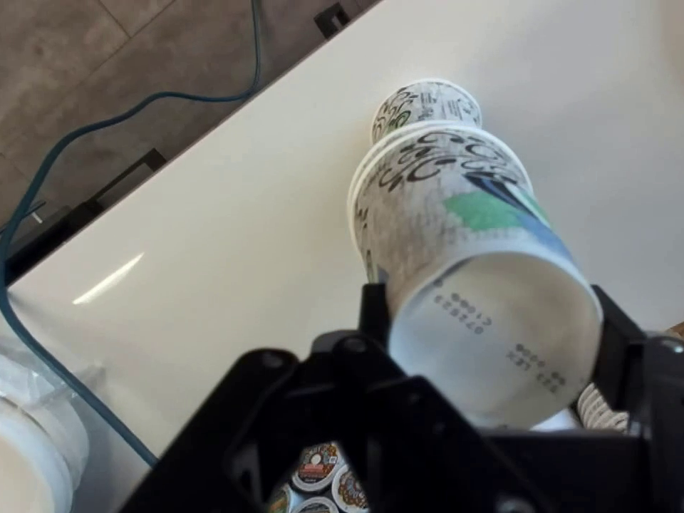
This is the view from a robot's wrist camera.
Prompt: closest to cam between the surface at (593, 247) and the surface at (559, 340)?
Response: surface at (559, 340)

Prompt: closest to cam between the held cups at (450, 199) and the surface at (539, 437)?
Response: surface at (539, 437)

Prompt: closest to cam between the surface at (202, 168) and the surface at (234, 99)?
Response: surface at (202, 168)

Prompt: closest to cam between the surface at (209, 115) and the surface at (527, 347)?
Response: surface at (527, 347)

